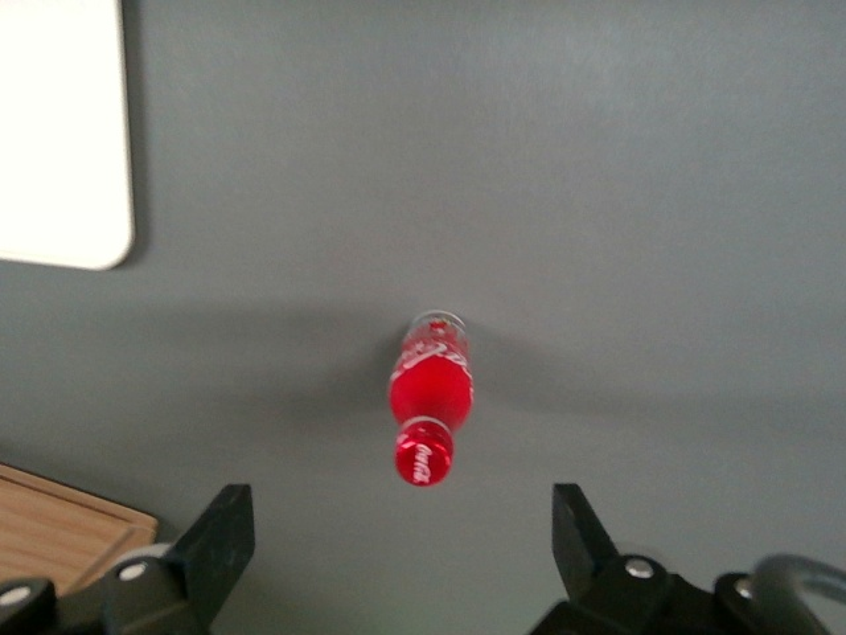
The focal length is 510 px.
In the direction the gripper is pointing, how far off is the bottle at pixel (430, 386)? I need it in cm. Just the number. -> 12.4
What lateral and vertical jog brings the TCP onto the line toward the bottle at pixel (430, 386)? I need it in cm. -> right: 1.0, then up: 0.0
